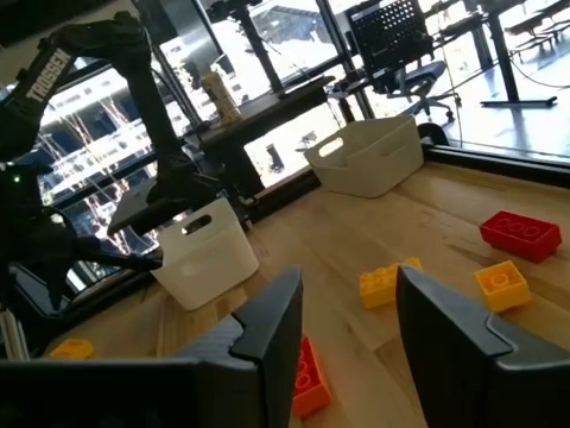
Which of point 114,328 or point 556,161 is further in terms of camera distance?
point 114,328

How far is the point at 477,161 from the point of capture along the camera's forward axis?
511 millimetres

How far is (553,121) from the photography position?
2361 mm

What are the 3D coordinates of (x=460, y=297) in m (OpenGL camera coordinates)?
(0.038, -0.018, -0.080)

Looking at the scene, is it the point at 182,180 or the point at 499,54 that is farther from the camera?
the point at 499,54

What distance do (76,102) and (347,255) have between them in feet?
10.723

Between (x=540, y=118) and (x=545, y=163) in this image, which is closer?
(x=545, y=163)

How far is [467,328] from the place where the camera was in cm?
6.7

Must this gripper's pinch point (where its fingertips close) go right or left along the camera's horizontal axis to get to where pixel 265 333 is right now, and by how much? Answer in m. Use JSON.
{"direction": "left", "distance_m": 0.023}

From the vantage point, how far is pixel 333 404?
298mm

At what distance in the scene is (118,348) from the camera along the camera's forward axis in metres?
0.567

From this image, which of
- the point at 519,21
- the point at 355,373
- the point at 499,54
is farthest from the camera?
the point at 519,21

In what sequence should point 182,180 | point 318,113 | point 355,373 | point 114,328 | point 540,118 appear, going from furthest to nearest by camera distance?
point 540,118 > point 318,113 > point 182,180 > point 114,328 > point 355,373

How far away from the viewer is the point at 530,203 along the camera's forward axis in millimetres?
397

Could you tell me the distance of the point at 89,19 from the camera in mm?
2722

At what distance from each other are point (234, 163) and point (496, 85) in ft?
10.071

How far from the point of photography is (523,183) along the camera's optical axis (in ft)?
1.432

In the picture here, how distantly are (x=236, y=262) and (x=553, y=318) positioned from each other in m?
0.390

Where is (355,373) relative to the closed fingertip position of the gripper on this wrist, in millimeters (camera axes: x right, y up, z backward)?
(39, -114, -207)

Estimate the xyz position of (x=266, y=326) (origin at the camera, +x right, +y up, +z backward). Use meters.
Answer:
(-0.003, -0.020, -0.070)

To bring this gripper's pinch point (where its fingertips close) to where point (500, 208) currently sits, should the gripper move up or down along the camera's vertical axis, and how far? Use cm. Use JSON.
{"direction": "up", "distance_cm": 2.5}

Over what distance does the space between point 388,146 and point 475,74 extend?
340.6 centimetres

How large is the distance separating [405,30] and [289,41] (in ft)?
3.571

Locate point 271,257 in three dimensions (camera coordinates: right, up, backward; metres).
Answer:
(-0.020, -0.066, -0.590)

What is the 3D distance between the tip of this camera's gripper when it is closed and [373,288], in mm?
279

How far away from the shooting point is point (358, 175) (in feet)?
1.970

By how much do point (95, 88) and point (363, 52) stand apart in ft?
6.826
